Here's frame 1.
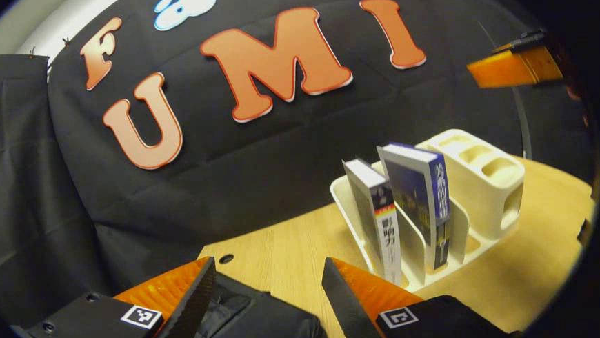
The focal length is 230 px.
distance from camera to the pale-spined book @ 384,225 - 0.284 metres
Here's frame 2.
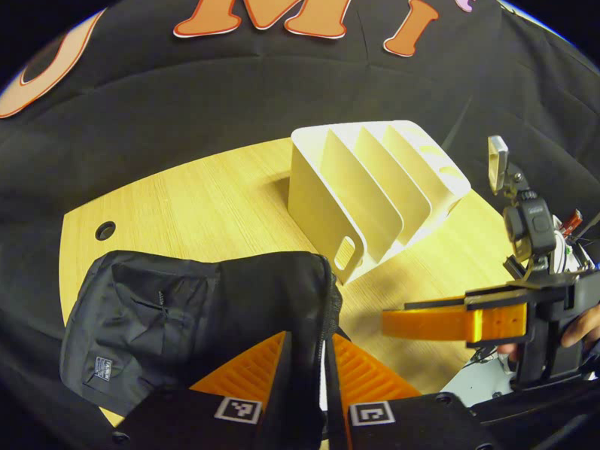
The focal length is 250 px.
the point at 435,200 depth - 0.456 metres
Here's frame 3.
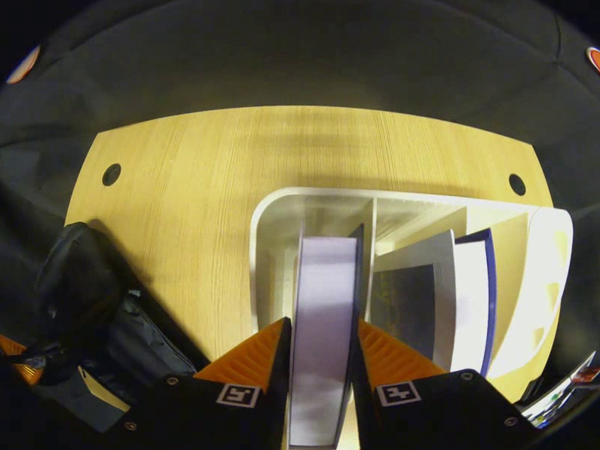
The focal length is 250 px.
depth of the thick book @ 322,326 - 0.126 metres
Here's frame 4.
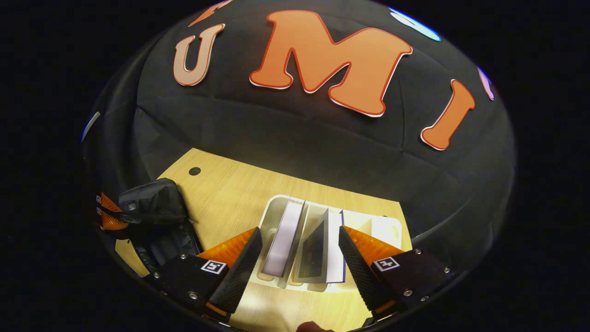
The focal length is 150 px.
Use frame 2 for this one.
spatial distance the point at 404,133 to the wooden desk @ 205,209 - 0.479 metres
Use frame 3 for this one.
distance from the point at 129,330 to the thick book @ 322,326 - 0.326 metres
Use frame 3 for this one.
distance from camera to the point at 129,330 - 0.265 metres
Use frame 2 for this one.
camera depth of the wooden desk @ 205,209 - 0.496 metres
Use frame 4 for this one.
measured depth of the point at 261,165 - 0.609 metres
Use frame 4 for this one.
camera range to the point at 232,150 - 0.575 metres
